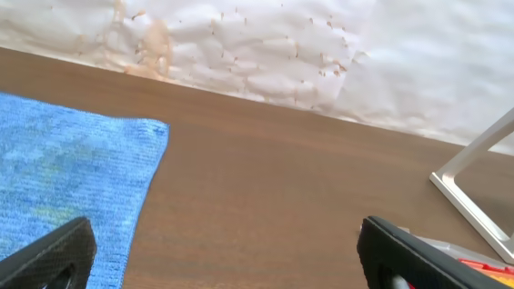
What tool-frame translation puts the tip on the tip box at 476,254 in millimetres? Use signs: + is right and down and forward.
(+305, +230, +203)

Is the cloth at 25,180 left or right of the robot hand?
left

Forward gap along the approach axis between gripper tips and the cloth at 25,180 in millimetres?
166

